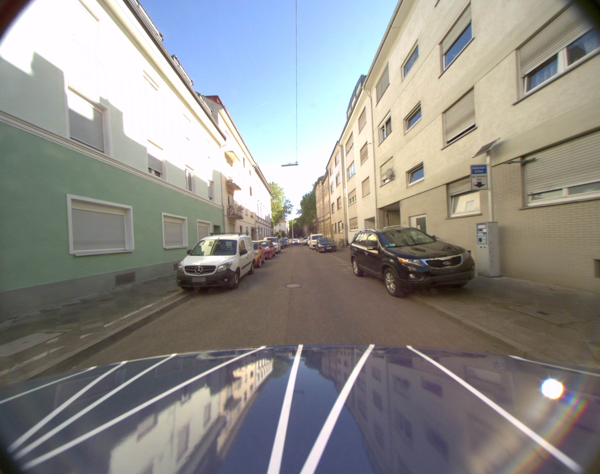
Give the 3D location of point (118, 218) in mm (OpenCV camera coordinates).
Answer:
(-6455, -730, 7440)

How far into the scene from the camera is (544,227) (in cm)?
505

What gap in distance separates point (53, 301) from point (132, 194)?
4.20m

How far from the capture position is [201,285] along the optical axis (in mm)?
5867

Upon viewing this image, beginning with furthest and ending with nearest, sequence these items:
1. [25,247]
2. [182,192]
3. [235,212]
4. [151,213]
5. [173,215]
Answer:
[235,212]
[182,192]
[173,215]
[151,213]
[25,247]

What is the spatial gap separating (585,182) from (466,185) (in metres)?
3.10

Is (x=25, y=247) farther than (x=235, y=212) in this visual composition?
No

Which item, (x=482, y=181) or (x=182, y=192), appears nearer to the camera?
(x=482, y=181)

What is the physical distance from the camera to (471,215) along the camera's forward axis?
7.28 meters

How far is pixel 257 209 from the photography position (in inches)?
1302

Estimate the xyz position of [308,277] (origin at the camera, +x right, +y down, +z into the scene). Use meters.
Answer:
(0.29, 1.57, 8.79)

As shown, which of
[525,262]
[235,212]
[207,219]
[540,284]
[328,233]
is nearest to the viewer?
[540,284]

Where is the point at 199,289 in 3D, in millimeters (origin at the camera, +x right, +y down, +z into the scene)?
(-2985, 1467, 6215)

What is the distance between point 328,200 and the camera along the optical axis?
37.9 meters

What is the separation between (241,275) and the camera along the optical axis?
24.6 ft

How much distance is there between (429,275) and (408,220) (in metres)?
7.50

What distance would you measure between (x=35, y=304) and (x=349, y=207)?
2258cm

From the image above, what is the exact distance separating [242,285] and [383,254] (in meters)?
5.10

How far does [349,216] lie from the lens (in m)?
23.7

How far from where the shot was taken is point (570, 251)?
458cm

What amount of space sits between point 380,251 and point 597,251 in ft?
13.2

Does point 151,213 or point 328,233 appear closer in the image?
point 151,213

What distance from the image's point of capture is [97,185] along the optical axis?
256 inches
